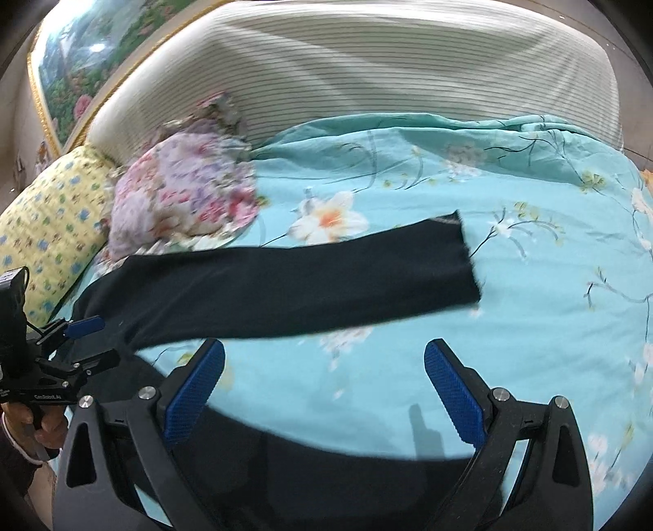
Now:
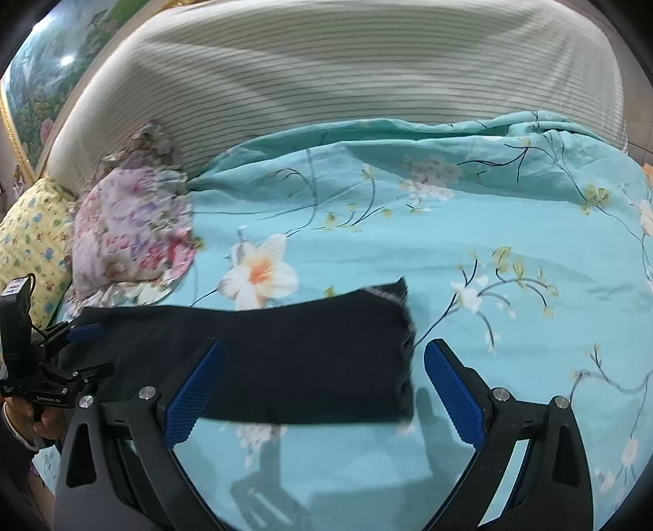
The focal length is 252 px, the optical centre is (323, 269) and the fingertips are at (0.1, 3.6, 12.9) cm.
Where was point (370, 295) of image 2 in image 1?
[434, 222]
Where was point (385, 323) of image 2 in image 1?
[449, 237]
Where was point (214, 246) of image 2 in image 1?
[279, 203]
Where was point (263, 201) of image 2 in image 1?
[327, 169]
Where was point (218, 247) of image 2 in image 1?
[283, 204]
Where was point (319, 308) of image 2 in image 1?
[391, 235]
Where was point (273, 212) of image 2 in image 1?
[336, 178]
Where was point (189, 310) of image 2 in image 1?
[260, 249]
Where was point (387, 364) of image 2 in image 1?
[456, 260]
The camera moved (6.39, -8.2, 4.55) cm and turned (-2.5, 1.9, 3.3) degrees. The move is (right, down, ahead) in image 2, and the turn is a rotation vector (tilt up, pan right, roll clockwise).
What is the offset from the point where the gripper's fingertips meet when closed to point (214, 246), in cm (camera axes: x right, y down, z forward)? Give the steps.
Match in image 1: (279, 203)
Lens distortion: too large to triangulate
Estimated depth ~ 32.1 cm
Right of the camera ~ -14.9 cm
Down from the camera ~ -3.1 cm
Offset = (right, down, depth) - fingertips = (-14.9, -3.1, 32.1) - (0.1, 3.6, 12.9) = (-15.0, -6.7, 19.2) cm
Would closing now pinch that exact spot? no
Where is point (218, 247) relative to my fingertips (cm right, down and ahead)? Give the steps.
Match in image 1: (283, 204)
Lens distortion: small
Corrected for the turn = (283, 204) rotated by (2.5, -1.9, -3.3) degrees = (270, 194)
Disparity in y = 194 - 247 = -53 px
Pixels from centre = 194 - 269 = -75 px
Depth = (focal length * move down - pixels from centre * move ahead) / disparity = (252 * (-8.2) - (-75) * 4.55) / (-53) = (-2066.4 - (-341.25)) / (-53) = -1725.15 / (-53) = 32.6 cm
Right of the camera ~ -14.5 cm
Down from the camera ~ -3.1 cm
Offset = (right, down, depth) - fingertips = (-14.5, -3.1, 32.6) - (0.1, 3.6, 12.9) = (-14.6, -6.7, 19.7) cm
Would closing now pinch that exact spot? no
